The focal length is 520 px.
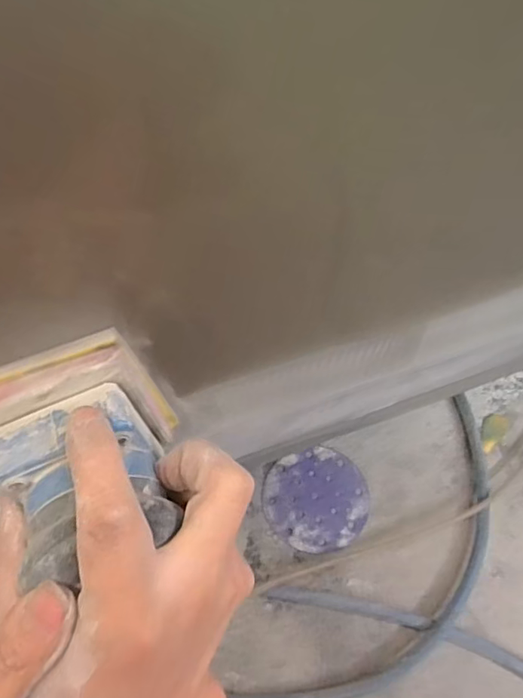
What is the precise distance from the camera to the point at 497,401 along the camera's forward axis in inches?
31.20

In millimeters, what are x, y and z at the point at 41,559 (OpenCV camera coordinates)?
(-79, 75, 188)

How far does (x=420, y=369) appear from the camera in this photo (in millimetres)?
376

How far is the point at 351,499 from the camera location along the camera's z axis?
2.374 ft

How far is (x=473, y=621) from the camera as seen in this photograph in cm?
64.1

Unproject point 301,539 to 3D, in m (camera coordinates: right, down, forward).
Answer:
(0.053, 0.252, 0.699)

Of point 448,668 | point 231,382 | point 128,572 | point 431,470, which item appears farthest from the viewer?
point 431,470

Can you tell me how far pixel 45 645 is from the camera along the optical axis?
18.7 cm

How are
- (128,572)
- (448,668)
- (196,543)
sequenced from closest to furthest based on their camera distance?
1. (128,572)
2. (196,543)
3. (448,668)

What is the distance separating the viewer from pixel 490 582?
26.08 inches

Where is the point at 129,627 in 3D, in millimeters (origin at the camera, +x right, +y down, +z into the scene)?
(-45, 96, 182)

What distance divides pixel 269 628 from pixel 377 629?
131 millimetres

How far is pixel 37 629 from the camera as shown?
187 mm

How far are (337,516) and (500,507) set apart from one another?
0.717 feet

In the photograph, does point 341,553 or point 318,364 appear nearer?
point 318,364

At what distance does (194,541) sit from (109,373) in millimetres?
77

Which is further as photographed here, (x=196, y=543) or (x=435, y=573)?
(x=435, y=573)

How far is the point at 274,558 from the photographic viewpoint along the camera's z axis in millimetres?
690

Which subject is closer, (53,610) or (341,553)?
(53,610)

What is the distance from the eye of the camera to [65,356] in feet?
0.703

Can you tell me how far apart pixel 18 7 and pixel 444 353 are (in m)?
0.498

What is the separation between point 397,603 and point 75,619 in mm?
566

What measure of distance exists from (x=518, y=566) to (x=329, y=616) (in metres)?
0.248
